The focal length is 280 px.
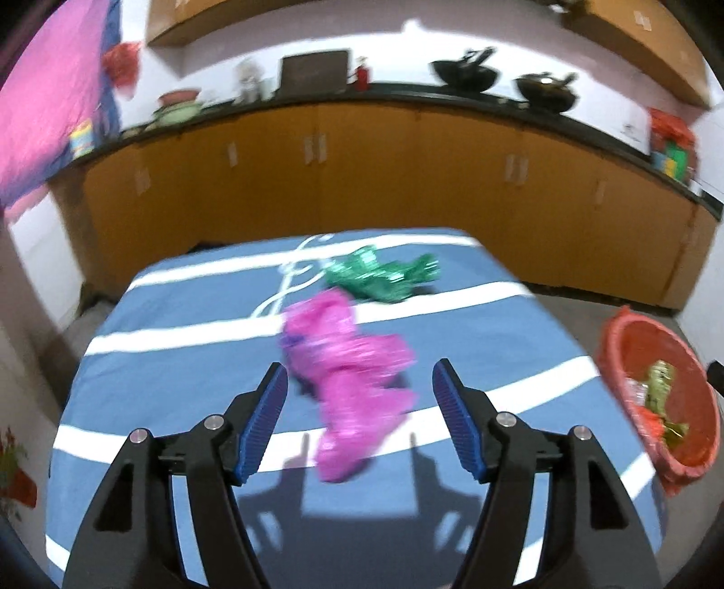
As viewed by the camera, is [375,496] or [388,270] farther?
[388,270]

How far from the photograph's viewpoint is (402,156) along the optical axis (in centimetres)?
92.9

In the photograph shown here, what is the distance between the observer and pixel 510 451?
0.190 feet

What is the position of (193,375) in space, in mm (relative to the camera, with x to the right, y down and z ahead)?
(-150, 72, 209)

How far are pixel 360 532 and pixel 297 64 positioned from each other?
1804mm

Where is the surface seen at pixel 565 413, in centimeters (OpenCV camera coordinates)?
(17.2, 10.1, 17.3)

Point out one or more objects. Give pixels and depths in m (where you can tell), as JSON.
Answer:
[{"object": "crumpled pink wrapper", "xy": [348, 376], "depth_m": 0.164}, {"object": "white cord", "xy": [286, 282]}, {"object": "basket", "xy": [620, 326]}, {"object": "green wrapper", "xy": [385, 279], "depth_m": 0.281}]

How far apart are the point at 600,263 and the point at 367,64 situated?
1543 millimetres

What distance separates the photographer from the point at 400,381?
0.701 ft

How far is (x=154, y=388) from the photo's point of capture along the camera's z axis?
191 millimetres

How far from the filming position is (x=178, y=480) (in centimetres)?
13.2

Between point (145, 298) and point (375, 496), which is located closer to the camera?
point (375, 496)

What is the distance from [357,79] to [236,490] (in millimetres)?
1612

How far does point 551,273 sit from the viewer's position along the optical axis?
1.043 meters

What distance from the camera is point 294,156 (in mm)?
1007

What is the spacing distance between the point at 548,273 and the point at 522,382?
3.642 ft

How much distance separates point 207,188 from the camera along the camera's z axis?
3.819ft
